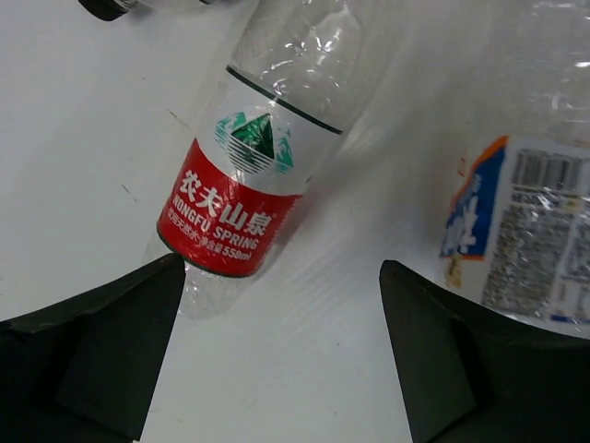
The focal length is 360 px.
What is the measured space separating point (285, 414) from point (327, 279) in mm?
114

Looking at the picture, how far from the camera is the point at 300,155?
16.2 cm

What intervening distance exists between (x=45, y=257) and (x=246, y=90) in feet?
0.75

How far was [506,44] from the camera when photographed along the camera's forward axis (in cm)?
17.6

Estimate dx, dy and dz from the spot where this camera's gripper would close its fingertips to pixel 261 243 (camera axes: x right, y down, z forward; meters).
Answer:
(-0.011, -0.007, 0.035)

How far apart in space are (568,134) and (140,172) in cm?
24.8

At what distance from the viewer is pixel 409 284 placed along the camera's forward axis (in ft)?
0.36

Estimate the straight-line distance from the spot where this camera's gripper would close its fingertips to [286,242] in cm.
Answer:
8.0

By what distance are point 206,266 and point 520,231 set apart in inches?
5.45

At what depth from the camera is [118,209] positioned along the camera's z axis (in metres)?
0.25

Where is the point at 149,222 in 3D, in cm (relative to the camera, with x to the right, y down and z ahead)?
(-10.0, -0.1, 24.9)

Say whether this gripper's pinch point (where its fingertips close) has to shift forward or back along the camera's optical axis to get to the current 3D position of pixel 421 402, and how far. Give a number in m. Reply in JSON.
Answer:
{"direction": "back", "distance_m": 0.049}

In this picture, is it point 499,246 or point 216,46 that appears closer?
point 499,246

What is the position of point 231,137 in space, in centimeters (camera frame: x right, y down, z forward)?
(-2.8, -3.9, 15.9)

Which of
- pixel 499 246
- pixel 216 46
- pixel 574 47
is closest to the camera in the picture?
pixel 499 246

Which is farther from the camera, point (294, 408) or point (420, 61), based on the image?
point (294, 408)

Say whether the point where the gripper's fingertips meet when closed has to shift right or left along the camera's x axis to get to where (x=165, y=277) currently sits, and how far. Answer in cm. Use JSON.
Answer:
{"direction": "left", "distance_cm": 4.0}

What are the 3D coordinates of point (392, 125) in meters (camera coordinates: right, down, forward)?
(0.053, -0.054, 0.198)

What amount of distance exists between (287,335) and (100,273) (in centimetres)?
14.9

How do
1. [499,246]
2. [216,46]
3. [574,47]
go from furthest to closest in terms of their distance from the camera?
[216,46], [574,47], [499,246]

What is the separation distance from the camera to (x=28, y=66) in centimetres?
24.0

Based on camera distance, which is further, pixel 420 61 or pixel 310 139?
pixel 420 61

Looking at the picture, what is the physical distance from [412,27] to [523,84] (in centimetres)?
6.2

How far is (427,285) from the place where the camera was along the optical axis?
109 mm

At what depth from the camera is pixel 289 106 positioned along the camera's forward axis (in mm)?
153

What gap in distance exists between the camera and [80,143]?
0.807 ft

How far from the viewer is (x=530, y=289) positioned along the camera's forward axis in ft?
0.47
